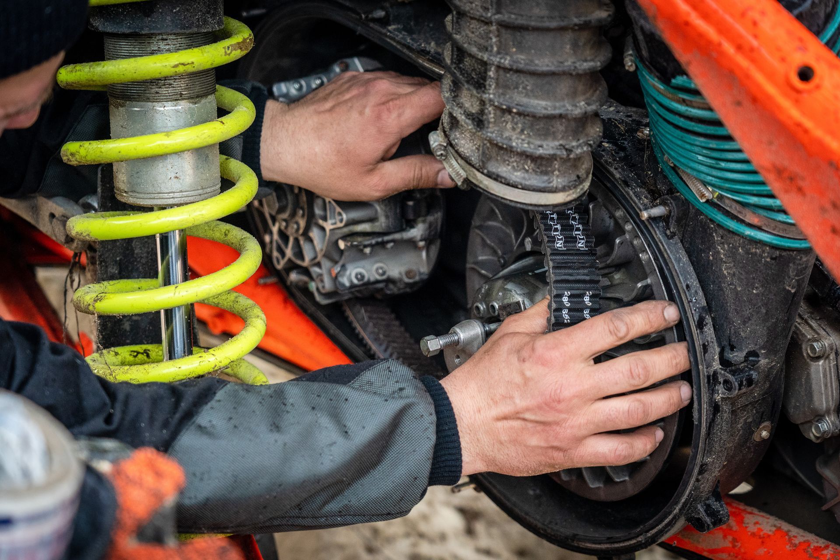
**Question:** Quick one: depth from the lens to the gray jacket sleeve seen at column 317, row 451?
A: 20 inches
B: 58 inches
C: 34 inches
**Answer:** C

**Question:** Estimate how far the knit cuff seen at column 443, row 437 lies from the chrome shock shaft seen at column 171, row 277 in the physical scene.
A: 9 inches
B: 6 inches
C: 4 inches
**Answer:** A

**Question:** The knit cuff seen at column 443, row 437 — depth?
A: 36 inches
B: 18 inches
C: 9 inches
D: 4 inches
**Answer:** A

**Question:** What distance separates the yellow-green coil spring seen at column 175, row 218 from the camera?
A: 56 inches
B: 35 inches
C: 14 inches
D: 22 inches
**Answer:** B

